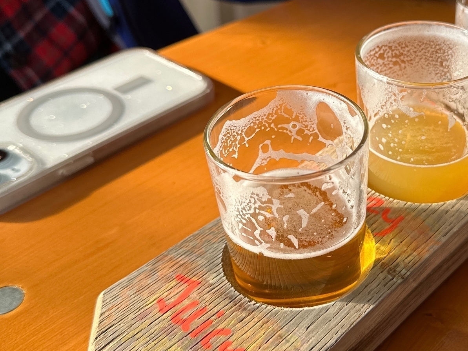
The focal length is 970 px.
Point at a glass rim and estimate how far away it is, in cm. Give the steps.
Pixel: (294, 176)
Edge pixels: (203, 145), (368, 131)
Apparent span = sqrt((368 - 203)**2 + (145 - 131)**2) = 166 px
Physical span ~ 6.2 cm
Distance from the camera = focal length * physical span / apparent span = 970 * 6.2 / 166 = 36.2 cm
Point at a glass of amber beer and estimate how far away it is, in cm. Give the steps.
Pixel: (292, 193)
Edge pixels: (277, 87), (307, 305)
Apparent span = sqrt((307 - 277)**2 + (305 - 87)**2) = 220 px
Physical span ~ 8.8 cm
Distance from the camera = focal length * physical span / apparent span = 970 * 8.8 / 220 = 38.8 cm
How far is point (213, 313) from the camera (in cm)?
39.0
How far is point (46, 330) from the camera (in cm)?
40.0
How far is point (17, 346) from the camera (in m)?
0.394
